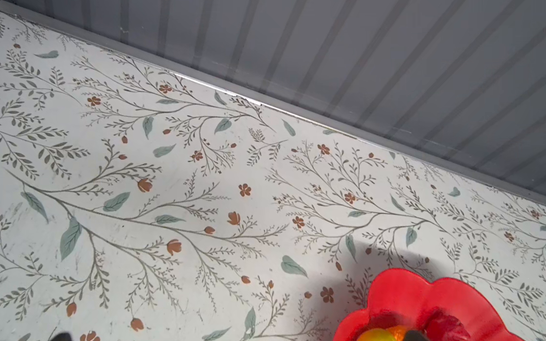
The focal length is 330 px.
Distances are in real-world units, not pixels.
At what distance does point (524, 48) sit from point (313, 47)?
258mm

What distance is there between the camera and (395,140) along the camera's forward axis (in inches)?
23.10

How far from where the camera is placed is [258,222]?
0.38 m

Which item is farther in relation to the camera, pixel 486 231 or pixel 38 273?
pixel 486 231

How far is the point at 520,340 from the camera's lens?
364 mm

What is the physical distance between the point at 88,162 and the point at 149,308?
16.2cm

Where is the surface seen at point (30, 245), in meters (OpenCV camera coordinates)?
(-0.223, 0.064, 0.276)

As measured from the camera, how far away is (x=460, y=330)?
0.35 m

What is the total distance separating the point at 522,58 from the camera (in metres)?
0.46

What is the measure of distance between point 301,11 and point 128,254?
34.6 cm

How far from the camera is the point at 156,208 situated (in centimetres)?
34.1

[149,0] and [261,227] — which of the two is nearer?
[261,227]

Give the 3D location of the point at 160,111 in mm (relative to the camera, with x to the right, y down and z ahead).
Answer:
(-148, -72, 409)

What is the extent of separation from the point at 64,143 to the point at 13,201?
0.254ft

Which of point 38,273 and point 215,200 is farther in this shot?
point 215,200

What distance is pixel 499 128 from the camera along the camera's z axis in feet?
1.80

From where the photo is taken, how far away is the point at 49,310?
0.849ft

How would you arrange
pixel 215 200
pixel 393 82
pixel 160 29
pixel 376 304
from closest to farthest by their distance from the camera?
pixel 376 304 < pixel 215 200 < pixel 160 29 < pixel 393 82

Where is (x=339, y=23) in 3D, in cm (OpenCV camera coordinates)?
(8.4, -18.0, 43.8)

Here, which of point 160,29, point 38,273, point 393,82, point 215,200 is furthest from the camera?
point 393,82

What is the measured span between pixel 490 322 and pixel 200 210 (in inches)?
12.66

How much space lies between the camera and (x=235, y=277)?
33.6cm

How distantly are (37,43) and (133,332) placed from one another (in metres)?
0.36
